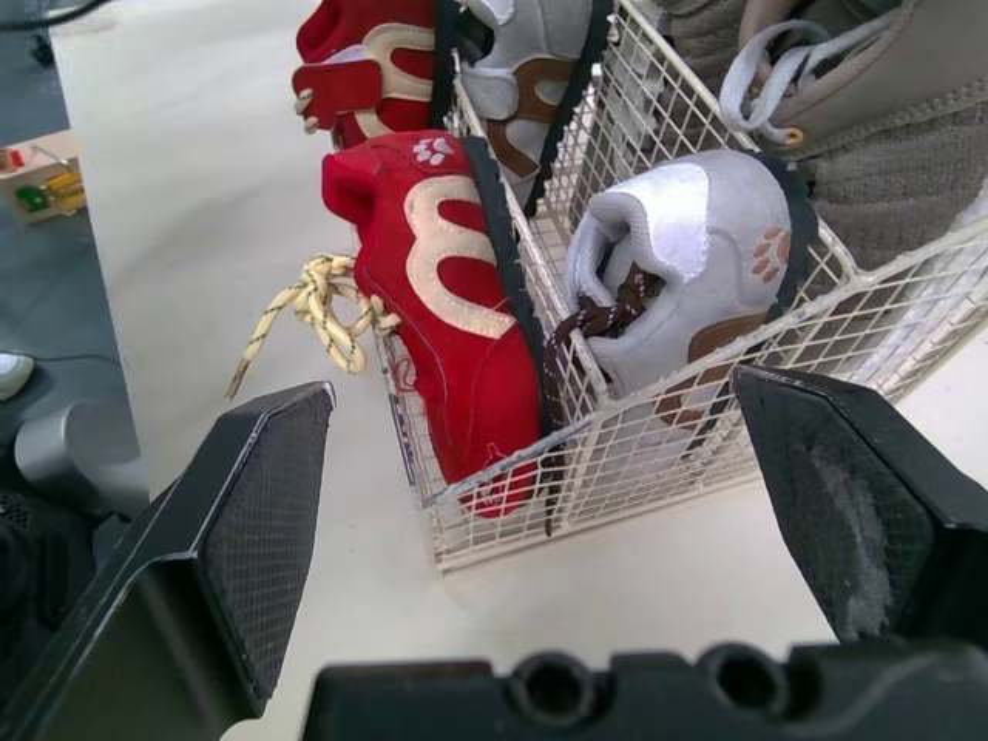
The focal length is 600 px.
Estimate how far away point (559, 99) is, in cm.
28.6
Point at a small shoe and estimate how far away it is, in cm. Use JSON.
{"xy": [375, 76], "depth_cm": 27.0}
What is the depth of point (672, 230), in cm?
16.4
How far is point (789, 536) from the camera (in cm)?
8.7
